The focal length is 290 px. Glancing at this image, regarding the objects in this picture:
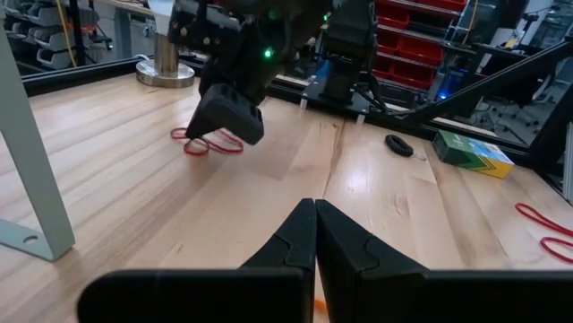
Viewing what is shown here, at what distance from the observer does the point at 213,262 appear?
205mm

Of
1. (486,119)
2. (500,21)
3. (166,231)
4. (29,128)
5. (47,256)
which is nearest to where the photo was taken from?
(29,128)

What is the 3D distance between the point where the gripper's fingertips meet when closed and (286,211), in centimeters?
16.2

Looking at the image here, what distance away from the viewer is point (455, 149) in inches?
16.99

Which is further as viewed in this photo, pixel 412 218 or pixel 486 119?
pixel 486 119

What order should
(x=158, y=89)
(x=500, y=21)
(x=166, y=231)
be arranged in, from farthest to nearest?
(x=500, y=21)
(x=158, y=89)
(x=166, y=231)

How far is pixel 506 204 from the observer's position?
0.36 m

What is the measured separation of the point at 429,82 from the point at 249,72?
3910mm

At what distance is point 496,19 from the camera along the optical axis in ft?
10.54

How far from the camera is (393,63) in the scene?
11.853 feet

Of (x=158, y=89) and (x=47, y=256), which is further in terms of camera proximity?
(x=158, y=89)

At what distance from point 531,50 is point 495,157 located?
11.575 ft

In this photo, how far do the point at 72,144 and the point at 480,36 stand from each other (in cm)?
423.1

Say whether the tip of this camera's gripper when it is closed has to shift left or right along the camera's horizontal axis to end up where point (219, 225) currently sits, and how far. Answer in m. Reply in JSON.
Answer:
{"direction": "left", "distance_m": 0.067}

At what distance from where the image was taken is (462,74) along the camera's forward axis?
130.76 inches

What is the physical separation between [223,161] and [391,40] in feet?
12.55

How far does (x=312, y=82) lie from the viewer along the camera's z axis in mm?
608

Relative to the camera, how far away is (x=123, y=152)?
29.9cm

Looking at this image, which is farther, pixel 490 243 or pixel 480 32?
pixel 480 32

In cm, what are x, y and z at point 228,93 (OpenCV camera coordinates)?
(-5.1, -5.9, 24.5)

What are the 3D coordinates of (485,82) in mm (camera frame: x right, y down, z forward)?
(315, -130, 459)

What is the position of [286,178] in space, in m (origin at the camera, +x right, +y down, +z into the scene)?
(-0.002, 0.015, 0.319)

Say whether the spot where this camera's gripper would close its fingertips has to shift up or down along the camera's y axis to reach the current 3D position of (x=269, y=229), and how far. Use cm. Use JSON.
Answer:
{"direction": "down", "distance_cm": 3.6}

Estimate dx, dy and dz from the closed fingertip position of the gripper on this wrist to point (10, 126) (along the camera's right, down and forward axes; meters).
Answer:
(-0.139, -0.037, 0.023)

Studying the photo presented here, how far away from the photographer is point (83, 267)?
7.15 inches

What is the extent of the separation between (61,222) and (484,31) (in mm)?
4283

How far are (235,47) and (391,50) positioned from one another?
3.82 meters
